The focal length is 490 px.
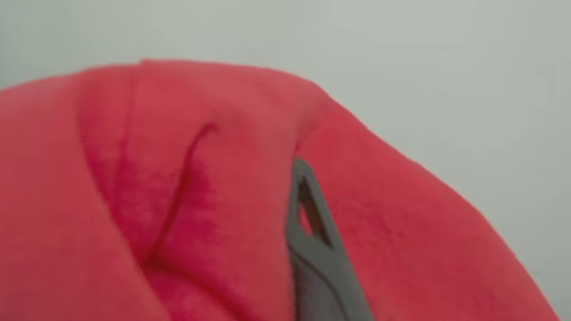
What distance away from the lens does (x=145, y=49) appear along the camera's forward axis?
31.51 inches

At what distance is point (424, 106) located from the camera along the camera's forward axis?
0.644m

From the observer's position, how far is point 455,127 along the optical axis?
0.638 metres

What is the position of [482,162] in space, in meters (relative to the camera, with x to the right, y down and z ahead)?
(0.255, 0.002, 0.641)

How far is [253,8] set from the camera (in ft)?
2.273

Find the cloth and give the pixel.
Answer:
(39,264)

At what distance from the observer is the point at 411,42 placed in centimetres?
62.0

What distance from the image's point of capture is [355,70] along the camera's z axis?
664 millimetres

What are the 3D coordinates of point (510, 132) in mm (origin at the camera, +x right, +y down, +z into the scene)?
(279, -35, 611)

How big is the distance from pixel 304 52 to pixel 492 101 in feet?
0.839

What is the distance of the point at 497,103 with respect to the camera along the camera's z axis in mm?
605

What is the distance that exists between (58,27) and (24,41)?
101 millimetres

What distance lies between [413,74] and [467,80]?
6.7 centimetres

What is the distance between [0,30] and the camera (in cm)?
93.1

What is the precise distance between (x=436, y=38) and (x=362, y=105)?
0.133 meters
